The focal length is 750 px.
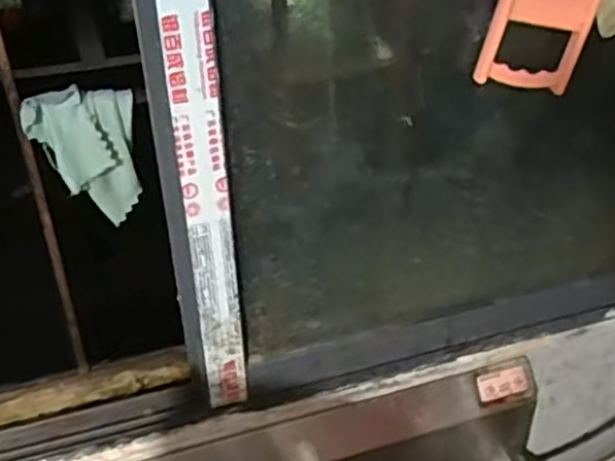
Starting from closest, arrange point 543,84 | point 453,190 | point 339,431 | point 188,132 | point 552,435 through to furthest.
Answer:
point 188,132
point 543,84
point 453,190
point 339,431
point 552,435

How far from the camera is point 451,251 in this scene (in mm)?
842

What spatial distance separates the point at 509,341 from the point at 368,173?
1.099 feet

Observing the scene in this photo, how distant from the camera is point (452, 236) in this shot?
829 millimetres

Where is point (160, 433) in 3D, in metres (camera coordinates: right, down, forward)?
(-0.161, 0.223, 0.815)

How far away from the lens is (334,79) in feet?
2.312

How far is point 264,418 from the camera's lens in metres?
0.834

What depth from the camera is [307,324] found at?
0.835m

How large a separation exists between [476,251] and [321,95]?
28.3cm

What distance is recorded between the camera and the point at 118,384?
35.55 inches

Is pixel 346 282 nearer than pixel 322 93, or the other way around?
pixel 322 93

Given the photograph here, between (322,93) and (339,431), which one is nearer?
(322,93)

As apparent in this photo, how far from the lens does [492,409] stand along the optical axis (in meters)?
0.907

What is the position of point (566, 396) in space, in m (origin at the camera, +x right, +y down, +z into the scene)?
(0.347, 0.224, 1.011)

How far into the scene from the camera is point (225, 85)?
636 millimetres

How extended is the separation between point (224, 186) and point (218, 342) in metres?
0.190

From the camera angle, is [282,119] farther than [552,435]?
No

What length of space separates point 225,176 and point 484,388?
437mm

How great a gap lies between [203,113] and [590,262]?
0.522 meters

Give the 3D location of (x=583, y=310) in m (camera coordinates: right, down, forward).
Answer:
(0.345, 0.100, 0.940)

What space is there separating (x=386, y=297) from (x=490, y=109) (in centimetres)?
24.1

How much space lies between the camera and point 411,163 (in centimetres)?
75.3

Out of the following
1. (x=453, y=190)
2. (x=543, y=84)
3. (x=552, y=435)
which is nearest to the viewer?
(x=543, y=84)
